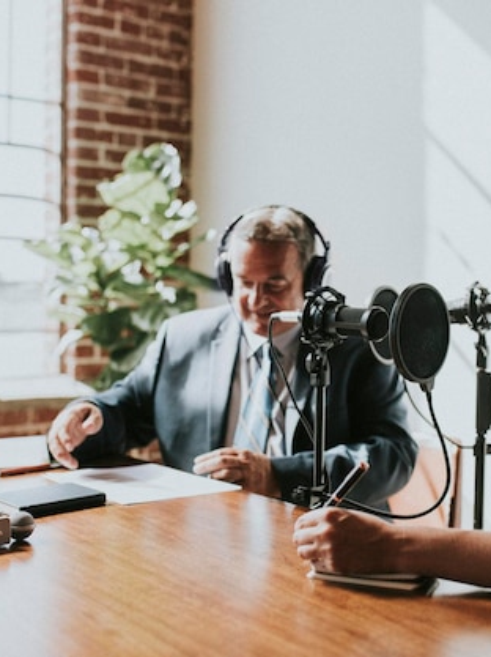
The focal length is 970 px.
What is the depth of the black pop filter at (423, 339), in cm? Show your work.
Edge pixels: (420, 283), (420, 384)
True span across the line of sight ≈ 15.7 cm
Span in the image = 384 - 283 = 101 px
Distance = focal length * true span / span in the image = 970 * 15.7 / 101 = 150.8 cm
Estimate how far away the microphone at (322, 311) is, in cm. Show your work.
Edge pixels: (270, 319), (389, 330)
True span across the line of sight ≈ 20.0 cm
Span in the image = sqrt((389 - 270)^2 + (330 - 319)^2) = 120 px
Distance = focal length * true span / span in the image = 970 * 20.0 / 120 = 161.7 cm
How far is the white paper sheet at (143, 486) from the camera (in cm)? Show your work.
Edge pixels: (45, 475), (240, 489)
True span across the line of sight ≈ 39.4 cm
Span in the image = sqrt((240 - 45)^2 + (489 - 475)^2) = 196 px
Distance = focal length * true span / span in the image = 970 * 39.4 / 196 = 195.0 cm
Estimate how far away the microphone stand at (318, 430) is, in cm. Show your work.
Edge pixels: (317, 345), (317, 507)
True span across the line of sight ≈ 27.8 cm
Span in the image = 507 - 345 = 162 px
Distance = focal length * true span / span in the image = 970 * 27.8 / 162 = 166.5 cm
